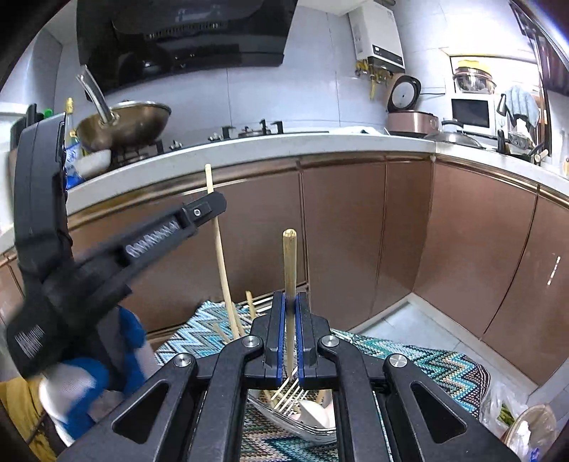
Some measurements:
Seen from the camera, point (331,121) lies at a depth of 104.1 centimeters.
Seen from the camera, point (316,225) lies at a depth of 54.3 centimeters.
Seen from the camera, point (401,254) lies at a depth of 78.0 centimeters.
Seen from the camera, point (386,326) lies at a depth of 91.2 centimeters.
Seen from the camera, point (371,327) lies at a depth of 92.0 centimeters.
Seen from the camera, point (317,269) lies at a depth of 60.1 centimeters.
